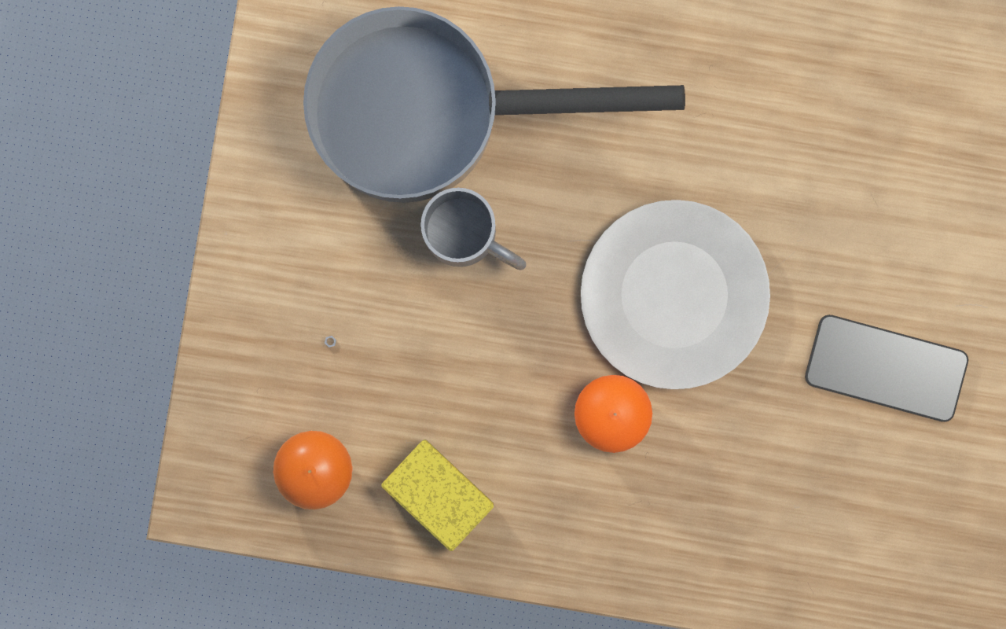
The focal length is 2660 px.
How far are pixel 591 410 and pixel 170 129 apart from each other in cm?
115.4

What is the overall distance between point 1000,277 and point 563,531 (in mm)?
463

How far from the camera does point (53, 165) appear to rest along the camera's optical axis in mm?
3372

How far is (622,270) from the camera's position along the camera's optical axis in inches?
96.05

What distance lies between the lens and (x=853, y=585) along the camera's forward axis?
2.438 meters

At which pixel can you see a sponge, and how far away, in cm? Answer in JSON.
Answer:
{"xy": [438, 494], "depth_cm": 240.2}

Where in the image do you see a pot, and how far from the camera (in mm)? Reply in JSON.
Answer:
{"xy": [426, 103], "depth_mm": 2446}

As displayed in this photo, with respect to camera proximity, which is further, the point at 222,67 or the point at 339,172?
the point at 222,67

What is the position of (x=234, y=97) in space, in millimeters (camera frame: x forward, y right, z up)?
(2450, -247, 200)

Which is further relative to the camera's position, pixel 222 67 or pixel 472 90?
pixel 222 67

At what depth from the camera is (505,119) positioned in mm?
2449

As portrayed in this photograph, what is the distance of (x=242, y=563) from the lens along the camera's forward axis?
132.25 inches

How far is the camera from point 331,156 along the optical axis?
8.020 feet

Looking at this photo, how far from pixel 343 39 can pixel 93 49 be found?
1.048 metres

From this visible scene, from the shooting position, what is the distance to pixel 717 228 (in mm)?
2434

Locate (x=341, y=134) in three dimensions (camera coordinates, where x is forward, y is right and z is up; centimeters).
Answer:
(244.5, -14.8, 16.6)

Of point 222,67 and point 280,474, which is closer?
point 280,474

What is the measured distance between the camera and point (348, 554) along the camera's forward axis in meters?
2.439

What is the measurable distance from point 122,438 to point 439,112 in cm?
106.6
